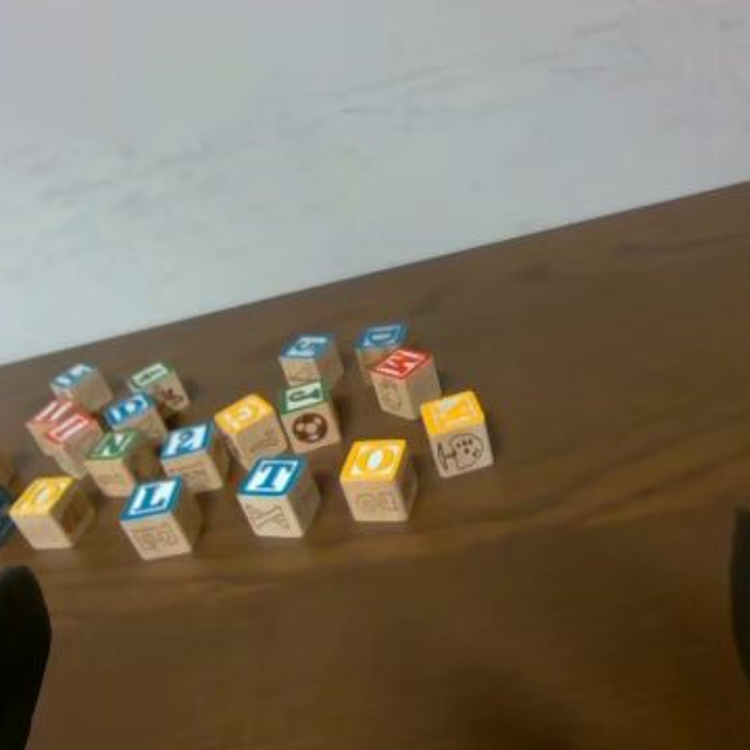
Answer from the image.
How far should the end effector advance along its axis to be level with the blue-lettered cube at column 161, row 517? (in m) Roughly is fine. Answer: 0.22 m.
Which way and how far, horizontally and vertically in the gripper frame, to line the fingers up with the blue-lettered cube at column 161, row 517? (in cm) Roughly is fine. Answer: 11 cm to the left, 14 cm down.
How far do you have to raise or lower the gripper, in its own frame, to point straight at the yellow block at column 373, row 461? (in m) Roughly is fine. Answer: 0.11 m down.
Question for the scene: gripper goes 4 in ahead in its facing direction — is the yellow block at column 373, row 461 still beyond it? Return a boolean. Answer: True
